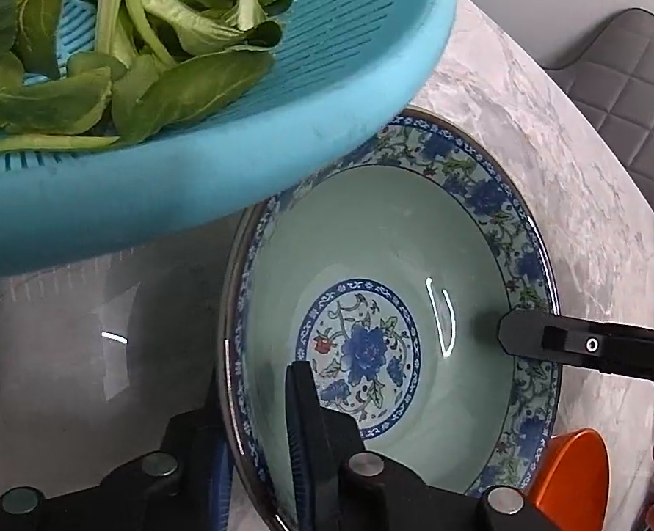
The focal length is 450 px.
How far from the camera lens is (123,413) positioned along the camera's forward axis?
0.118m

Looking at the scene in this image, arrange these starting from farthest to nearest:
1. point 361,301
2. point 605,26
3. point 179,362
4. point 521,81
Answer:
point 605,26
point 521,81
point 361,301
point 179,362

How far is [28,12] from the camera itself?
91mm

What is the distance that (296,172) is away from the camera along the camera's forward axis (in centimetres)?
6.2

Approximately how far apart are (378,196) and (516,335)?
76 millimetres

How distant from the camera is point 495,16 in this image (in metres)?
0.738

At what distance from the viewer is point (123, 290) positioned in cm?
12.5

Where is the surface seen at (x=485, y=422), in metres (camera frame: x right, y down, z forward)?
(0.065, 0.062, 0.168)

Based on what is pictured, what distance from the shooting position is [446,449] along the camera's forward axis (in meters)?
0.164

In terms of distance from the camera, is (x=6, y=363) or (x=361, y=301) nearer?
(x=6, y=363)

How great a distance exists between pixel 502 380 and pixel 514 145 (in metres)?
0.173

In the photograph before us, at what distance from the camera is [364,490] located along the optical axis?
0.073 metres

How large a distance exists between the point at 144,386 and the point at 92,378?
1.6 centimetres

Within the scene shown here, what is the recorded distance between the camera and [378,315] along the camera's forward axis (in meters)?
0.167

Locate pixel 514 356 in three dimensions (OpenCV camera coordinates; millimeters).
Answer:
(78, 37, 175)

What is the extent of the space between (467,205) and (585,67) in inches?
32.88

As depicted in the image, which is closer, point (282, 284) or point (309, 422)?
point (309, 422)

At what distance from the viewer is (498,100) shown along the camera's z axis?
0.922ft

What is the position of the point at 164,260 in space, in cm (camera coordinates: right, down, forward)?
(-5.0, -0.1, 13.4)

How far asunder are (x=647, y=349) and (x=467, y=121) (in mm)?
167

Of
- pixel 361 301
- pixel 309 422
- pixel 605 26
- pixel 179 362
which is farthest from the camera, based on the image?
pixel 605 26

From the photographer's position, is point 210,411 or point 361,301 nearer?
point 210,411

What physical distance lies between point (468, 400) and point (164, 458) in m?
0.132
